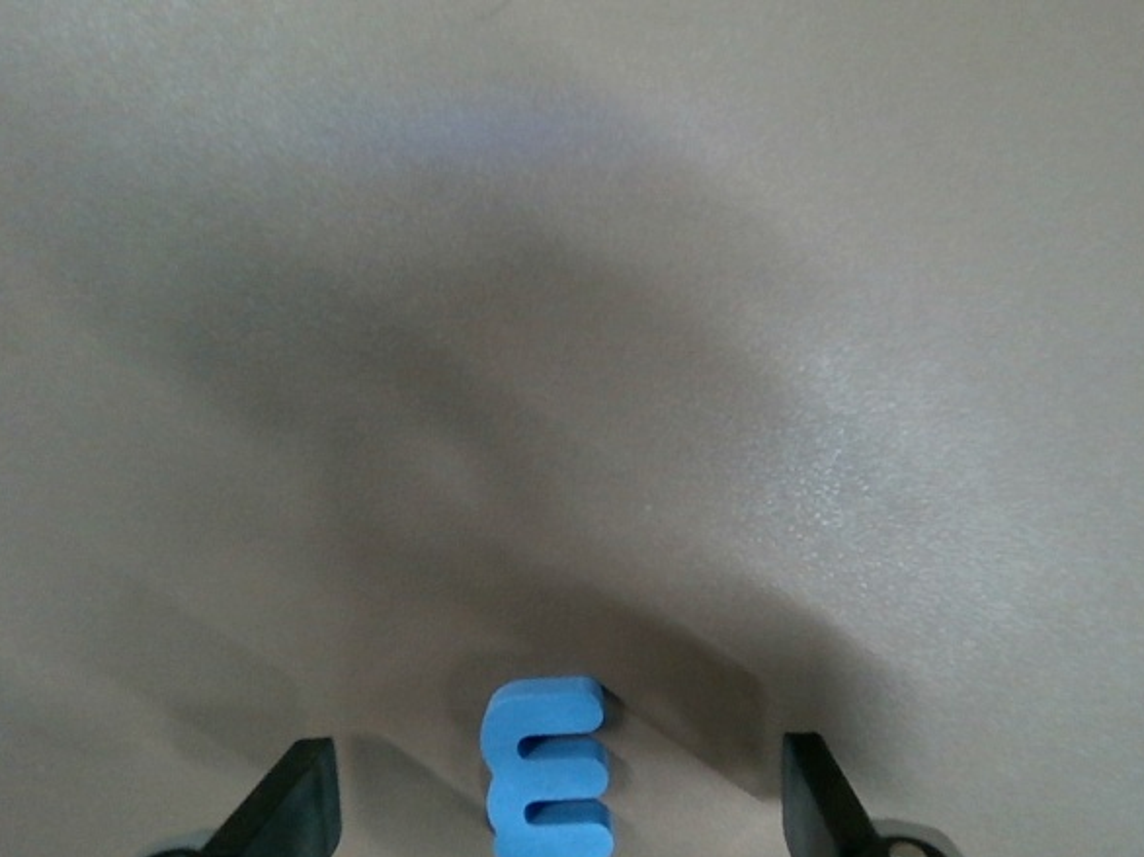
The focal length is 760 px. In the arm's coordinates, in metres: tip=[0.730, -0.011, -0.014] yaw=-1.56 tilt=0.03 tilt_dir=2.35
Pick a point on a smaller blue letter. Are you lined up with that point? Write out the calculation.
Smaller blue letter: pixel (549, 766)
Going straight down, the gripper lands at: (561, 746)
Offset right in the image ≈ -0.001 m
Offset up in the image ≈ 0.005 m, after correcting for the viewing angle (in raw pixels, the point is below the landing spot)
Image right, in the arm's axes = (cos(yaw), sin(yaw)) = (cos(-1.56), sin(-1.56)) = (0.011, -1.000)
Image up, in the arm's axes = (-sin(yaw), cos(yaw)) = (1.000, 0.011)
Move = offset right * image right + offset up * image up = -0.001 * (0.011, -1.000) + 0.005 * (1.000, 0.011) = (0.005, 0.001) m
Target = tip + move = (0.730, -0.011) + (0.005, 0.001) = (0.735, -0.010) m
Length of the move = sqrt(0.005^2 + 0.001^2) = 0.005 m
Lined up (within 0.02 m)? 0.005 < 0.02, so yes
